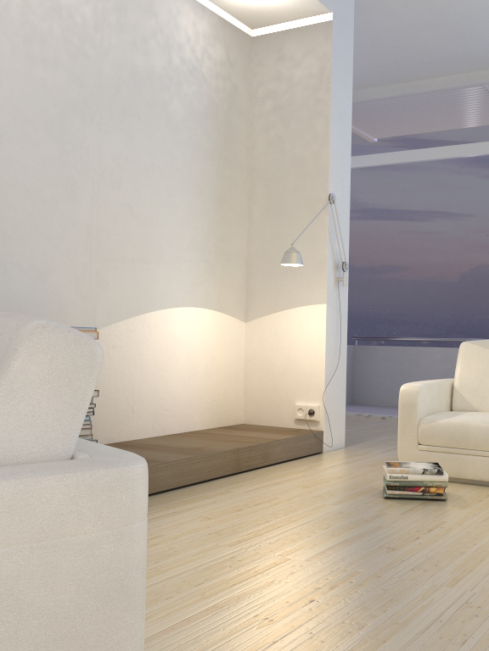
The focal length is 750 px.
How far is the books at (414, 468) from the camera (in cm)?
402.2
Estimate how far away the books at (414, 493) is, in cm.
401.9
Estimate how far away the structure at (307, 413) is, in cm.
552.3
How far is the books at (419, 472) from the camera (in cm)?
402.1
